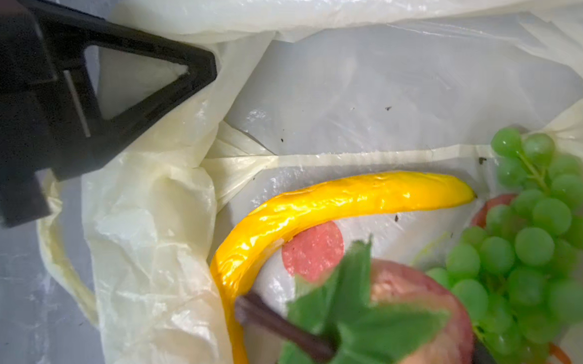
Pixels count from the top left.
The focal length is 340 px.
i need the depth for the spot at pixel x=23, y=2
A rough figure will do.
6 inches
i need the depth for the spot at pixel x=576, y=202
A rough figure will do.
6 inches
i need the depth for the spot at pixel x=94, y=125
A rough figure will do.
7 inches
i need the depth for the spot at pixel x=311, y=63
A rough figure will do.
11 inches
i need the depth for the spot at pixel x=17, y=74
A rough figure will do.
6 inches
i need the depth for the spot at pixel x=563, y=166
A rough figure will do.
7 inches
